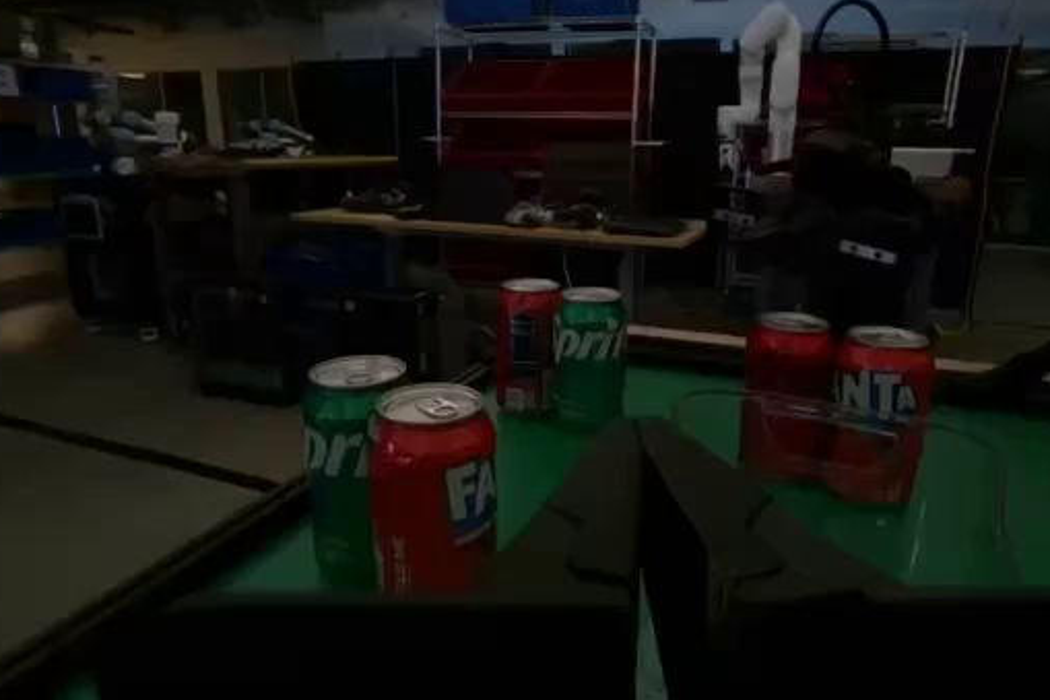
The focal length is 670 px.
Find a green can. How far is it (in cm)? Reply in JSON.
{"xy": [588, 319], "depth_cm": 57.6}
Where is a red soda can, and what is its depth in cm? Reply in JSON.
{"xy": [791, 341], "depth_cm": 49.0}
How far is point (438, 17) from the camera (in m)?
4.26
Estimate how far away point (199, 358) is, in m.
2.99
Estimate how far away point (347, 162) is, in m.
3.68
